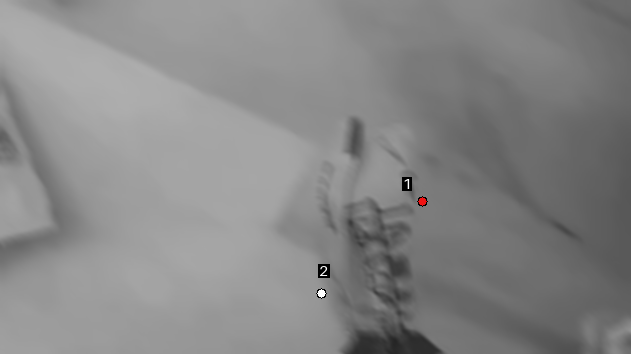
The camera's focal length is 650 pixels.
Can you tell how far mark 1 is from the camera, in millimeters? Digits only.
128
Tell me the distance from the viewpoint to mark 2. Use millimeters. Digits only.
121
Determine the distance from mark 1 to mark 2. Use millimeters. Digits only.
27
